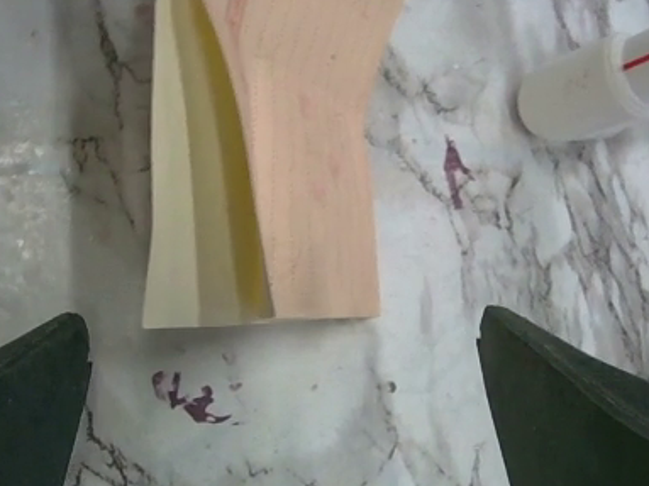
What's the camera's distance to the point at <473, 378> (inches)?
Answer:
Roughly 10 inches from the viewpoint.
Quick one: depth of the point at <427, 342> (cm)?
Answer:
Looks like 24 centimetres.
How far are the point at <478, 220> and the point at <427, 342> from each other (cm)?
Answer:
About 6 centimetres apart.
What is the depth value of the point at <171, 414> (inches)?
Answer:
Close to 7 inches.
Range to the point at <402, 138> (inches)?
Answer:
Depth: 10 inches.
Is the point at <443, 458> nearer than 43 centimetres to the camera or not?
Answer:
yes
